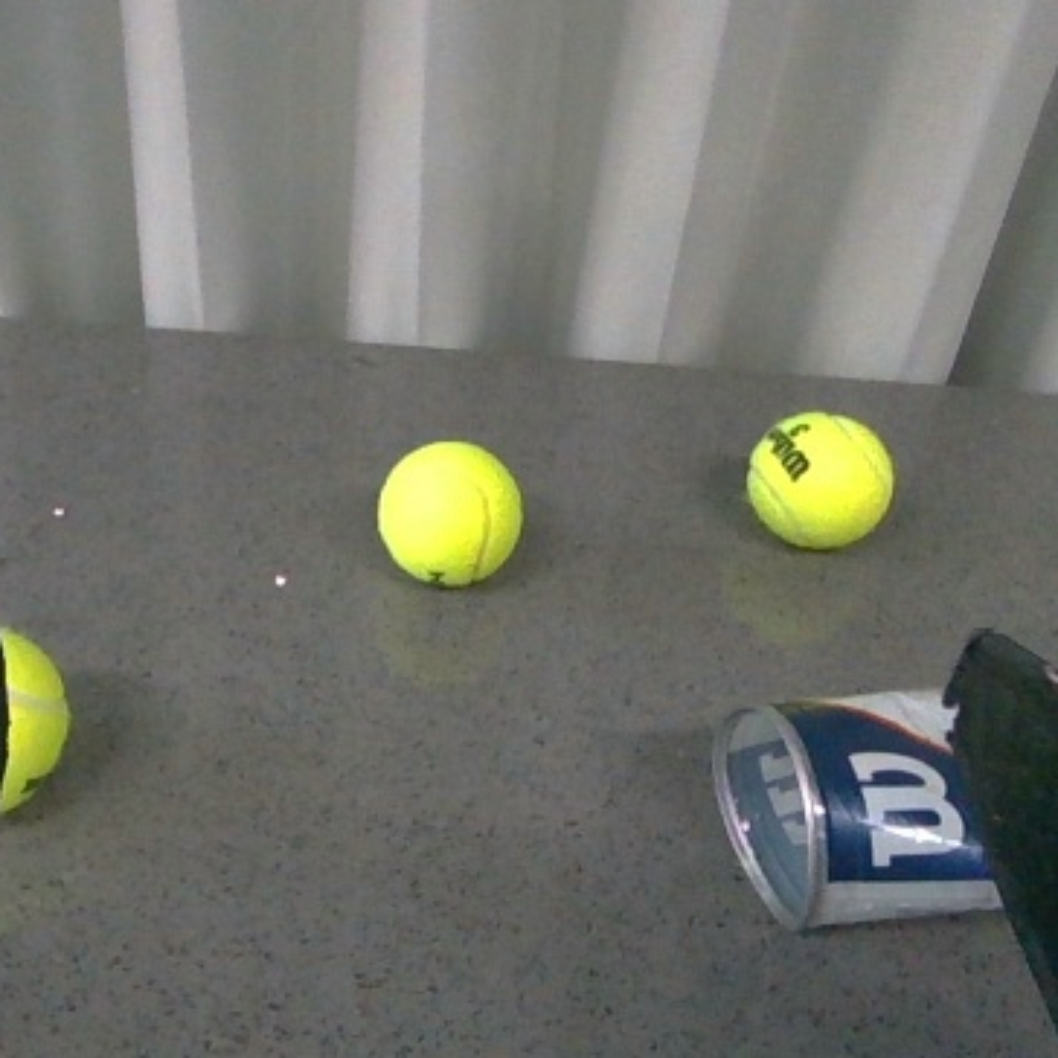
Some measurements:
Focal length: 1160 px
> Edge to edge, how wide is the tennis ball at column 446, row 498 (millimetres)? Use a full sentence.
The tennis ball at column 446, row 498 measures 66 millimetres across.
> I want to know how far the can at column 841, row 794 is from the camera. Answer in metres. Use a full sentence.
The estimated depth of the can at column 841, row 794 from the camera is 0.373 metres.
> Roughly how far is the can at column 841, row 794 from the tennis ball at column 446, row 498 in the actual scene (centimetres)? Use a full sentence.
Measured point to point, the can at column 841, row 794 and the tennis ball at column 446, row 498 are 21.0 centimetres apart.
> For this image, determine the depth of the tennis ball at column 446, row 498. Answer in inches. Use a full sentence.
Relative to the camera, the tennis ball at column 446, row 498 sits at a depth of 20.6 inches.
